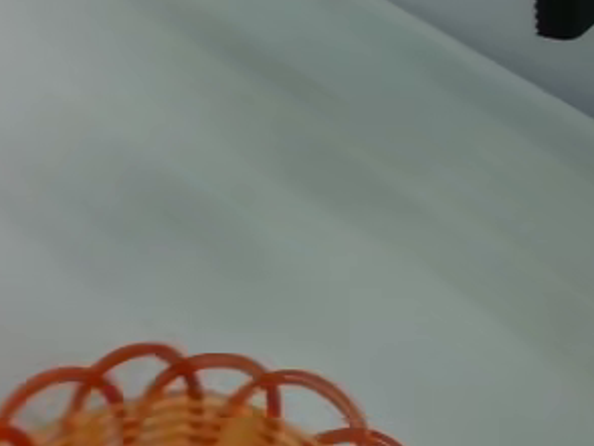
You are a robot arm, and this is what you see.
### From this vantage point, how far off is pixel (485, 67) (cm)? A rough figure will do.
The camera is 87 cm from pixel (485, 67).

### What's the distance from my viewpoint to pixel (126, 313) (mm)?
Around 433 mm.

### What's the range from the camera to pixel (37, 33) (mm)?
Looks like 602 mm.

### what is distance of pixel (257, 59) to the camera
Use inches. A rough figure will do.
Its depth is about 28 in.

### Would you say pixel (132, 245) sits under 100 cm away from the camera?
Yes.

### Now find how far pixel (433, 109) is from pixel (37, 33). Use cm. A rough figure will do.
Approximately 26 cm.

